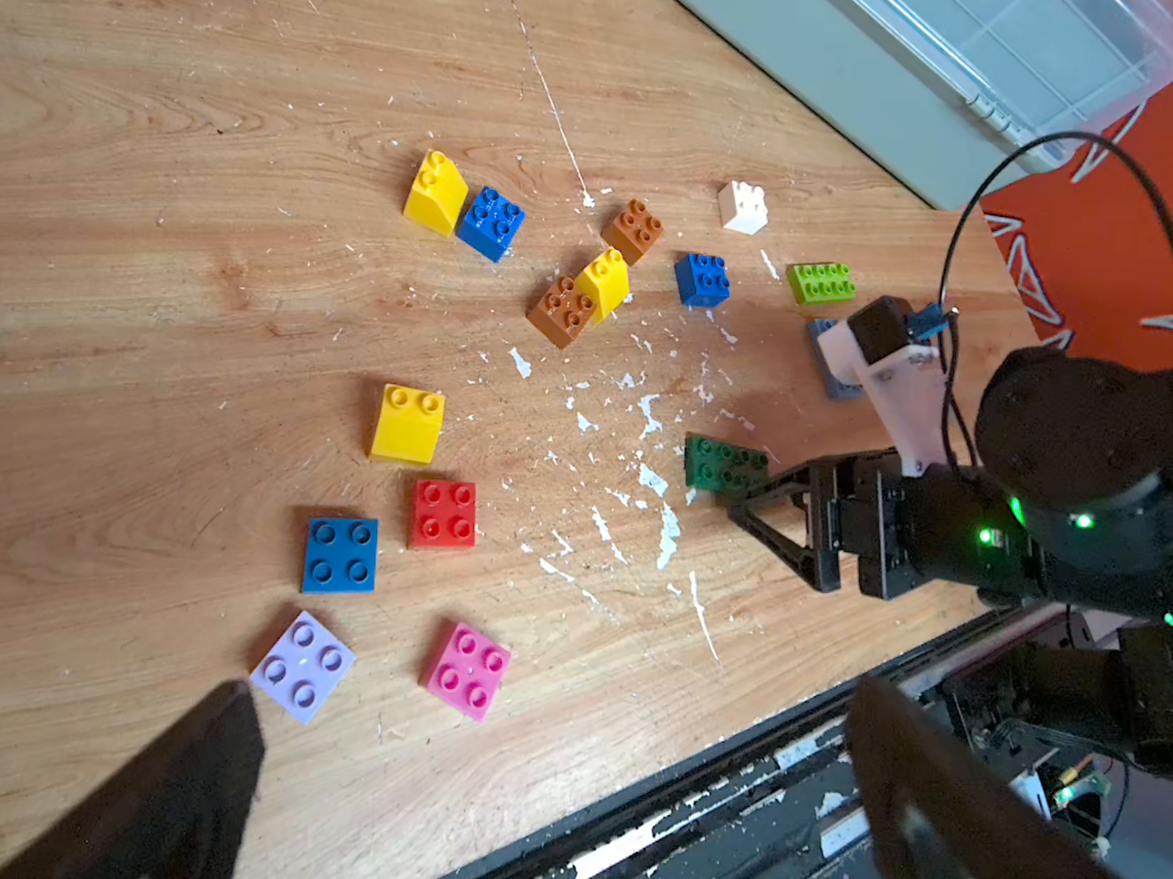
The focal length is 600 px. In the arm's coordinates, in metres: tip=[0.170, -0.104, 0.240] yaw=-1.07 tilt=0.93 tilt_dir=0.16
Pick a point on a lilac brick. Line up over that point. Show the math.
Lilac brick: pixel (299, 673)
Where the gripper would land: (358, 659)
Gap right in the image ≈ -0.024 m
Gap up in the image ≈ -0.005 m
Image right, in the arm's axes = (cos(yaw), sin(yaw)) = (cos(-1.07), sin(-1.07)) = (0.480, -0.877)
Image up, in the arm's axes = (-sin(yaw), cos(yaw)) = (0.877, 0.480)
Move = gap right × image right + gap up × image up = -0.024 × (0.480, -0.877) + (-0.005) × (0.877, 0.480) = (-0.016, 0.019) m
Goal = tip + move = (0.170, -0.104) + (-0.016, 0.019) = (0.154, -0.085) m
Distance to move = √((-0.016)² + 0.019²) = 0.025 m
Lined up to begin with (within 0.02 m)? 0.025 ≥ 0.02, so no
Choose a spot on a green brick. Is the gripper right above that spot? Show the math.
Green brick: pixel (731, 469)
Where the gripper would land: (358, 659)
Gap right in the image ≈ 0.237 m
Gap up in the image ≈ 0.106 m
Image right, in the arm's axes = (cos(yaw), sin(yaw)) = (cos(-1.07), sin(-1.07)) = (0.480, -0.877)
Image up, in the arm's axes = (-sin(yaw), cos(yaw)) = (0.877, 0.480)
Move = gap right × image right + gap up × image up = 0.237 × (0.480, -0.877) + 0.106 × (0.877, 0.480) = (0.207, -0.157) m
Goal = tip + move = (0.170, -0.104) + (0.207, -0.157) = (0.377, -0.261) m
Distance to move = √(0.207² + (-0.157)²) = 0.260 m
Lined up (within 0.02 m)? 0.260 ≥ 0.02, so no
